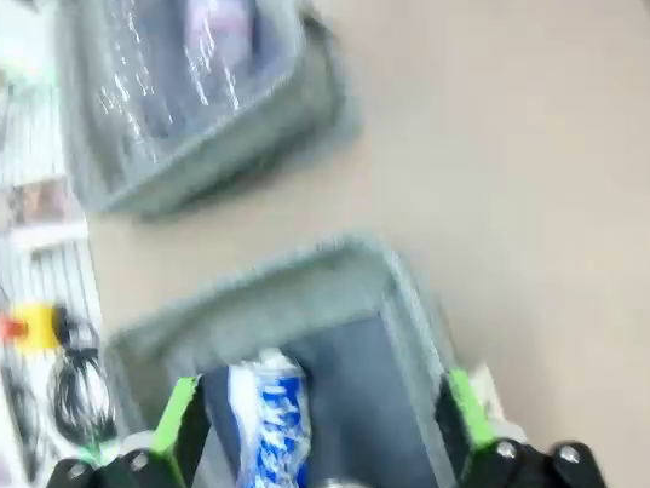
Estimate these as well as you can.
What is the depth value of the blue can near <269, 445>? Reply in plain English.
In camera coordinates, the blue can near <269, 445> has a depth of 29.9 cm.

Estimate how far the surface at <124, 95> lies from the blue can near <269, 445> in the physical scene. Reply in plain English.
A string stretched from the blue can near <269, 445> to the surface at <124, 95> would measure 35.2 cm.

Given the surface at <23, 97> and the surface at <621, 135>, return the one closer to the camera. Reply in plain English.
Looking at the surface at <23, 97> and the surface at <621, 135>, what sits nearer the lens is the surface at <621, 135>.

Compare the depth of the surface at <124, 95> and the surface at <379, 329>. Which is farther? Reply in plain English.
Comparing the surface at <379, 329> and the surface at <124, 95>, the more distant object is the surface at <124, 95>.

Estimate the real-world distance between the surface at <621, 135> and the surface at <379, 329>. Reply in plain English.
Straight-line distance, the surface at <621, 135> to the surface at <379, 329>: 24.7 cm.

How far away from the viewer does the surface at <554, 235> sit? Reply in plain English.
From where the picture was taken, the surface at <554, 235> is about 28.9 cm away.

